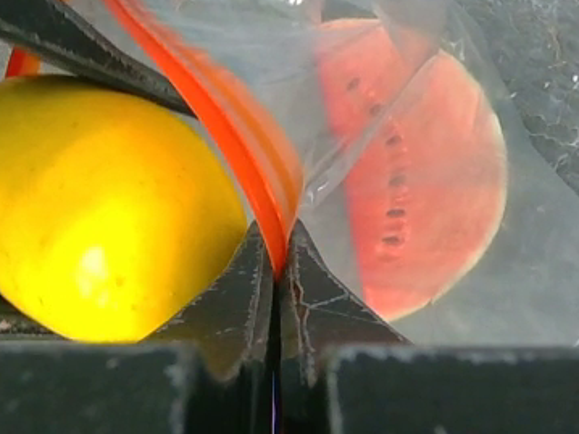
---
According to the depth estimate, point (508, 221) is 35.2cm from the camera.
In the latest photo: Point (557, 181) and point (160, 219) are 27.9cm apart.
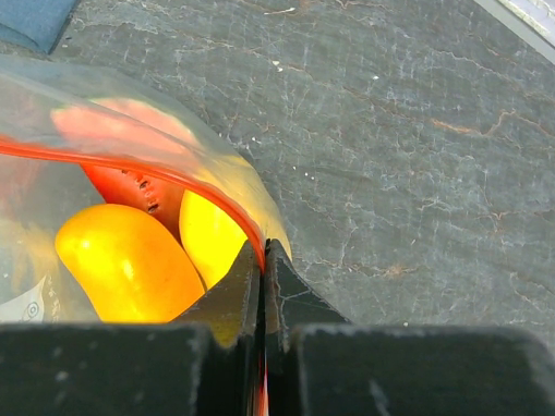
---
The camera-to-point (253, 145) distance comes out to 39.2cm.
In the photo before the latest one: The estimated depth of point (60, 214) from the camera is 12.9cm.
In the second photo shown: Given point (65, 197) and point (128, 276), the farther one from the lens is point (65, 197).
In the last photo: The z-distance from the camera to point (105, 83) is 34.7cm.
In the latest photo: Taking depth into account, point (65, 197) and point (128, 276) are 12.8cm apart.
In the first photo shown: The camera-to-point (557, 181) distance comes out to 34.8cm.
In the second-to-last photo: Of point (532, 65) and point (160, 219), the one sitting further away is point (532, 65).
